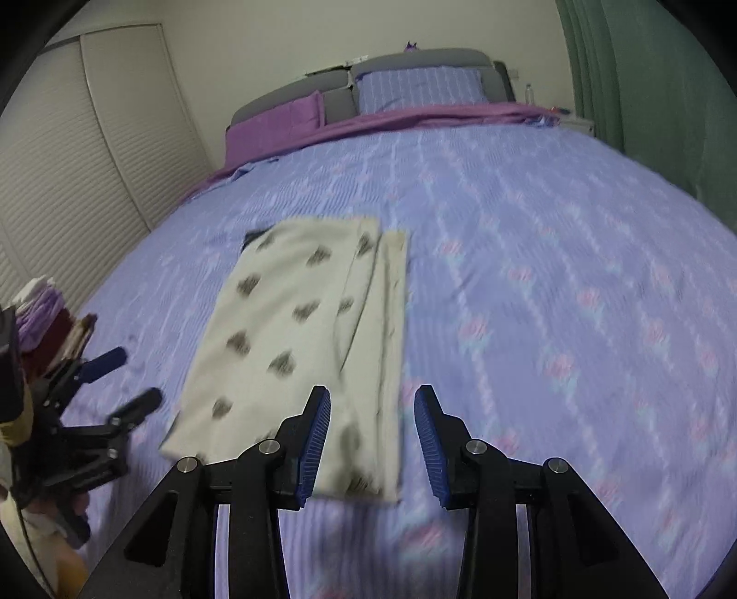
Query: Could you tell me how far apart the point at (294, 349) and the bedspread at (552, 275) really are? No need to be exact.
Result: approx. 21 centimetres
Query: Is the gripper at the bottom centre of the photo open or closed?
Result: Open.
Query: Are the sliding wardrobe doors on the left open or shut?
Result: They look shut.
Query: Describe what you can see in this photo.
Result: A large bed with a blue-purple patterned cover fills most of the view, with pillows against a grey headboard at the far end. A cream cloth with dark heart shapes lies on the bed in front of a black gripper, and another black gripper and a pile of fabric are at the left. Behind are a pale wardrobe on the left and a green curtain on the right.
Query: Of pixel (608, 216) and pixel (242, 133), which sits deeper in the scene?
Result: pixel (242, 133)
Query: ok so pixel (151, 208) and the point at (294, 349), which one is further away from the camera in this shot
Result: pixel (151, 208)
